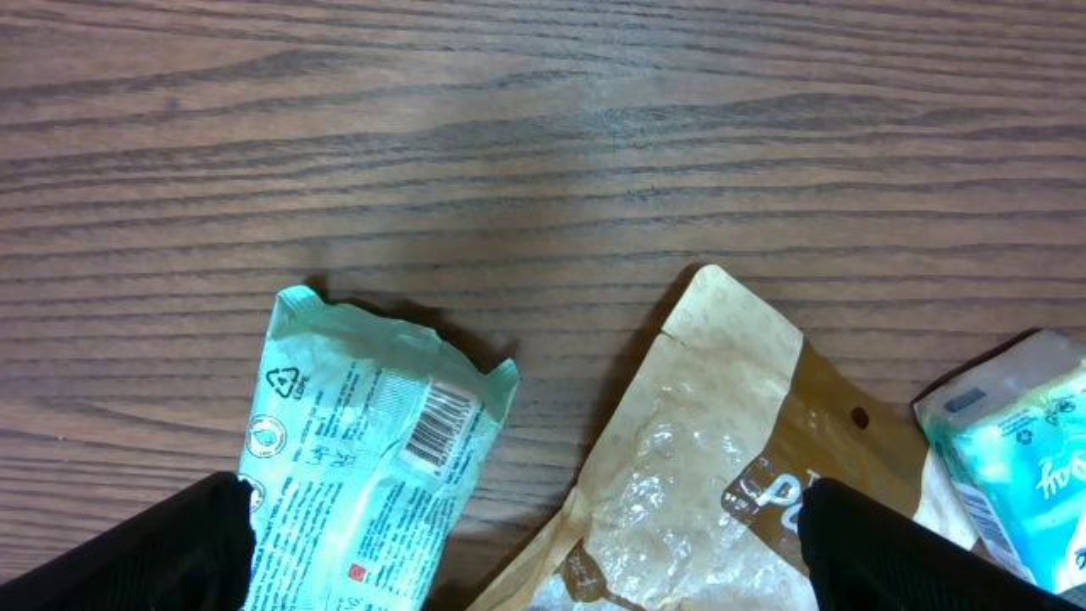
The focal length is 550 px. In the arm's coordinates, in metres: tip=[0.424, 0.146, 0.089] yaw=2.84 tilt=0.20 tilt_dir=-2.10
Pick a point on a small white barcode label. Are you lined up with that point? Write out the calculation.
Small white barcode label: pixel (450, 404)
Spot straight below the gripper: (526, 343)
Error right in the picture ~ -0.024 m
Error up in the picture ~ -0.013 m
Picture right, in the arm's axes = (cos(yaw), sin(yaw)) = (cos(2.84), sin(2.84)) = (-0.955, 0.297)
Picture up, in the arm's axes = (-sin(yaw), cos(yaw)) = (-0.297, -0.955)
Move = error right * picture right + error up * picture up = -0.024 * (-0.955, 0.297) + (-0.013) * (-0.297, -0.955) = (0.027, 0.005) m
Goal = tip + move = (0.424, 0.146) + (0.027, 0.005) = (0.451, 0.151) m
Length of the move = sqrt(0.027**2 + 0.005**2) = 0.027 m
Lined up (within 0.02 m)? 0.027 >= 0.02, so no
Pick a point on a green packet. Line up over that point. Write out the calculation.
Green packet: pixel (379, 409)
Spot straight below the gripper: (526, 343)
Error right in the picture ~ -0.046 m
Error up in the picture ~ -0.013 m
Picture right, in the arm's axes = (cos(yaw), sin(yaw)) = (cos(2.84), sin(2.84)) = (-0.955, 0.297)
Picture up, in the arm's axes = (-sin(yaw), cos(yaw)) = (-0.297, -0.955)
Move = error right * picture right + error up * picture up = -0.046 * (-0.955, 0.297) + (-0.013) * (-0.297, -0.955) = (0.048, -0.001) m
Goal = tip + move = (0.424, 0.146) + (0.048, -0.001) = (0.472, 0.145) m
Length of the move = sqrt(0.048**2 + (-0.001)**2) = 0.048 m
Lined up already (within 0.02 m)? 0.048 >= 0.02, so no
